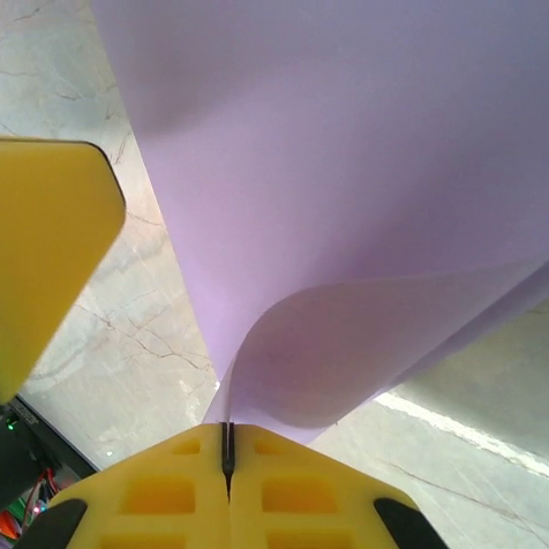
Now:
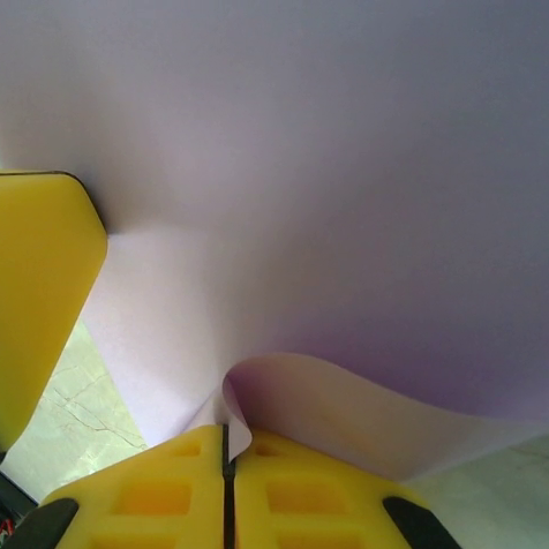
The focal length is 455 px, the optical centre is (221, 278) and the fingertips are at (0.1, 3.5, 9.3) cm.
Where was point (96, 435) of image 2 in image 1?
[160, 362]
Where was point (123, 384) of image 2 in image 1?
[198, 304]
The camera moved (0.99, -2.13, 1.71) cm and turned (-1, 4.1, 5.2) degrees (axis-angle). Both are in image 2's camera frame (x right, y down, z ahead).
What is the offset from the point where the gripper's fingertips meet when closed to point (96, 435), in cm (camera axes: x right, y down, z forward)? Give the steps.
Match in image 1: (160, 362)
Lens distortion: small
Without the rotation = (160, 362) rotated by (1, -4.1, -5.2) degrees = (134, 361)
Shift in y = 361 - 435 = -74 px
Pixels from centre = 361 - 278 = 83 px
Depth = (focal length * move down - pixels from centre * move ahead) / shift = (455 * (-2.13) - 83 * 1.71) / (-74) = (-969.15 - 141.93) / (-74) = -1111.08 / (-74) = 15.0 cm
Right of the camera = (x - centre x) * depth / focal length = (96 - 221) * 15.0 / 455 = -4.1 cm
Down from the camera = (y - centre y) * depth / focal length = (435 - 278) * 15.0 / 455 = 5.2 cm
Offset = (right, down, depth) - fingertips = (-4.1, 5.2, 15.0) - (0.1, 3.5, 9.3) = (-4.2, 1.7, 5.7) cm
If I closed now, would that point be between the fingertips? no
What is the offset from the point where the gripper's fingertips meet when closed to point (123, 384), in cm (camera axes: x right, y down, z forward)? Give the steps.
Match in image 1: (198, 304)
Lens distortion: small
Without the rotation = (198, 304) rotated by (1, -4.1, -5.2) degrees = (167, 300)
Shift in y = 300 - 384 = -84 px
Pixels from centre = 300 - 278 = 22 px
Depth = (focal length * move down - pixels from centre * move ahead) / shift = (455 * (-2.13) - 22 * 1.71) / (-84) = (-969.15 - 37.62) / (-84) = -1006.77 / (-84) = 12.0 cm
Right of the camera = (x - centre x) * depth / focal length = (123 - 221) * 12.0 / 455 = -2.6 cm
Down from the camera = (y - centre y) * depth / focal length = (384 - 278) * 12.0 / 455 = 2.8 cm
Offset = (right, down, depth) - fingertips = (-2.6, 2.8, 12.0) - (0.1, 3.5, 9.3) = (-2.7, -0.7, 2.7) cm
If I closed now, would that point be between the fingertips? no
